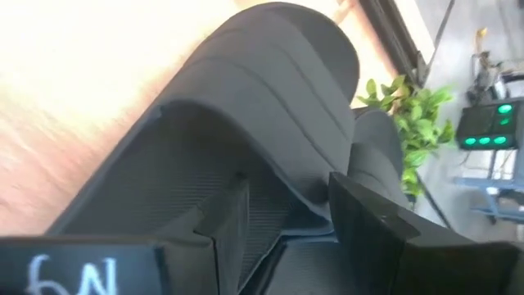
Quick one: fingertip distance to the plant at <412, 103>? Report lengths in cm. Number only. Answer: 28.5
